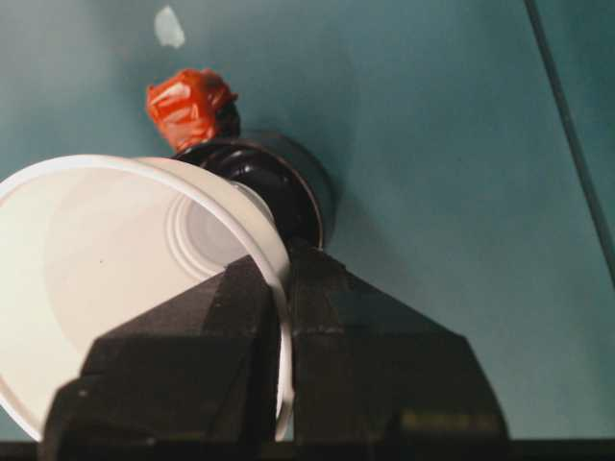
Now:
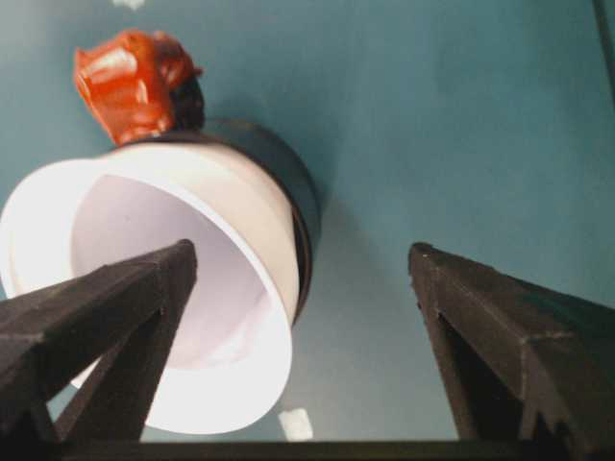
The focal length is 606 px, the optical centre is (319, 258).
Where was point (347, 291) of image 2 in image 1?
[360, 264]
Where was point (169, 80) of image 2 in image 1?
[213, 103]
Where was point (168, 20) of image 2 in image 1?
[211, 59]
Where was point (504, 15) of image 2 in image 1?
[470, 38]
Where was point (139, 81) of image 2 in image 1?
[193, 104]
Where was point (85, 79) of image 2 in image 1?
[154, 104]
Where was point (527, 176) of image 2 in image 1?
[499, 163]
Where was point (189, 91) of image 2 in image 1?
[228, 111]
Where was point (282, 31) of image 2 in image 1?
[297, 61]
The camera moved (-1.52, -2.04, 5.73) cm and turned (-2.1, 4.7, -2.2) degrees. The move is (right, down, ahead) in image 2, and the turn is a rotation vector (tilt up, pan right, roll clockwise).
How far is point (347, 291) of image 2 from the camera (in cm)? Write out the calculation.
Match in image 1: (360, 264)
Lens distortion: small
Corrected for the turn = (360, 264) rotated by (2.1, -4.7, 2.2) degrees = (310, 242)
Disparity in y = 242 - 291 = -49 px
Pixels from centre = 242 - 258 = -16 px
Depth = (focal length * move down - pixels from centre * move ahead) / disparity = (606 * (-2.04) - (-16) * 5.73) / (-49) = (-1236.24 - (-91.68)) / (-49) = -1144.56 / (-49) = 23.4 cm
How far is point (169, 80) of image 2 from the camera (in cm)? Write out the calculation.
Match in image 1: (213, 103)
Lens distortion: small
Corrected for the turn = (213, 103) rotated by (2.1, -4.7, 2.2) degrees = (166, 71)
Disparity in y = 71 - 80 = -9 px, too small to triangulate
Estimated depth ~ 17.7 cm
